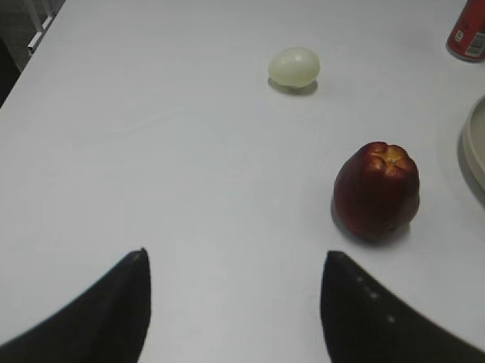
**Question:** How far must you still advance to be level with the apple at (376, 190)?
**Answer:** Something like 197mm.

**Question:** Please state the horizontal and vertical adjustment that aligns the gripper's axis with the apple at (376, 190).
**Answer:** It's 116mm to the right and 51mm down.

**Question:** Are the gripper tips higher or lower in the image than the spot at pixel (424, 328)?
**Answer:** In the image, the gripper tips appear higher than the spot at pixel (424, 328).

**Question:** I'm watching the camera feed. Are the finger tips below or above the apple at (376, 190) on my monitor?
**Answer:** In the image, the finger tips are below the apple at (376, 190).

